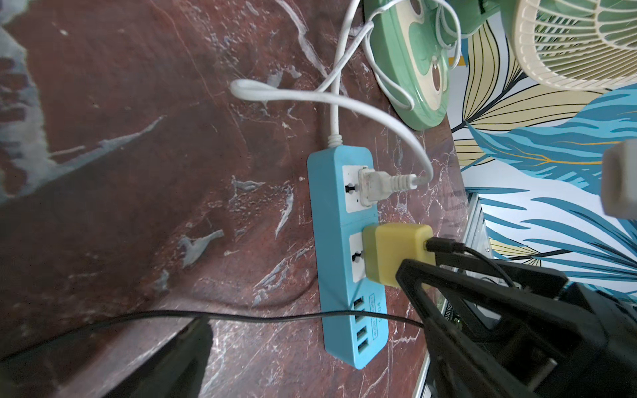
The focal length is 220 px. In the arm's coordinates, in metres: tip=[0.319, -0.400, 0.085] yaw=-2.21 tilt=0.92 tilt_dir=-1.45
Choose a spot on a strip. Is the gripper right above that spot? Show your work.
Strip: at (341, 248)
Spot straight below the gripper: (247, 291)
Offset right in the picture ≈ 0.057 m
Offset up in the picture ≈ 0.024 m
Picture right, in the arm's axes = (cos(yaw), sin(yaw)) = (cos(-2.21), sin(-2.21)) = (-0.597, -0.803)
Picture up, in the arm's axes = (-sin(yaw), cos(yaw)) = (0.803, -0.597)
Move = offset right · picture right + offset up · picture up = 0.057 · (-0.597, -0.803) + 0.024 · (0.803, -0.597) = (-0.015, -0.060) m
Target = tip + move = (0.319, -0.400) + (-0.015, -0.060) = (0.304, -0.460) m
Distance to move = √((-0.015)² + (-0.060)²) = 0.062 m
Lined up (within 0.02 m)? 0.062 ≥ 0.02, so no
